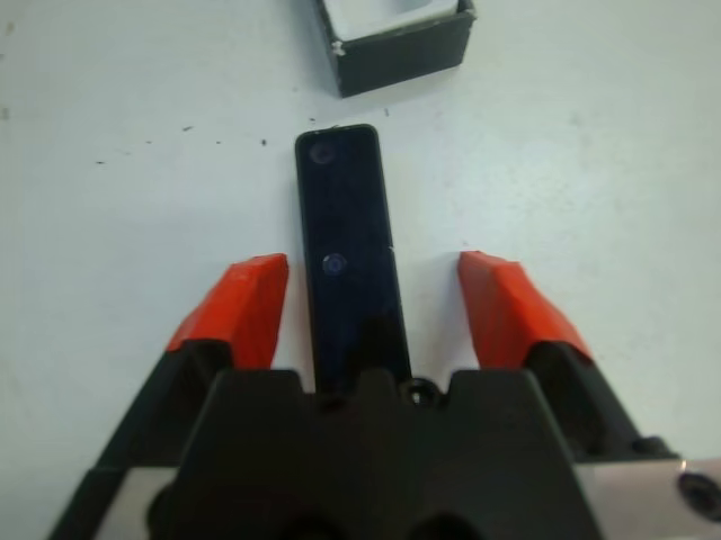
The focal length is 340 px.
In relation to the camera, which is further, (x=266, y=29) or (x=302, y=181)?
(x=266, y=29)

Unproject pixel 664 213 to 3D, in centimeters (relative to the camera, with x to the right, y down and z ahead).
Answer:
(10.1, -2.7, 11.4)

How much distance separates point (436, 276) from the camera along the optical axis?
0.375ft

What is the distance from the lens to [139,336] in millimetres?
115

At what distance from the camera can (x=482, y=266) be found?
99 millimetres

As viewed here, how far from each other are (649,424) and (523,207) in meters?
0.080

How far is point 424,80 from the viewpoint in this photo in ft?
0.415

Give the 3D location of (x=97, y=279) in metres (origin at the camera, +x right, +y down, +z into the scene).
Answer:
(-0.098, -0.004, 0.119)

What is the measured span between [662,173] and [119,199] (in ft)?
0.644

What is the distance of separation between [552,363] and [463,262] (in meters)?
0.046

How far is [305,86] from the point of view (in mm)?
128

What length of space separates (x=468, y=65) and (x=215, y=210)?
0.109 m

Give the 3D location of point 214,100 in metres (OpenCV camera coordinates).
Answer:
(-0.060, -0.074, 0.129)

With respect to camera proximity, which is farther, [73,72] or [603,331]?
[73,72]

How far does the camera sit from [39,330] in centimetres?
11.7

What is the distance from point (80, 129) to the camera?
130mm

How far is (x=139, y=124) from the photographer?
5.07 inches

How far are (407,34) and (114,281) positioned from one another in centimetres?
13.0

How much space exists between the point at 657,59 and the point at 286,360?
0.581 ft

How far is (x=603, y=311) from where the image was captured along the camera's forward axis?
0.361ft
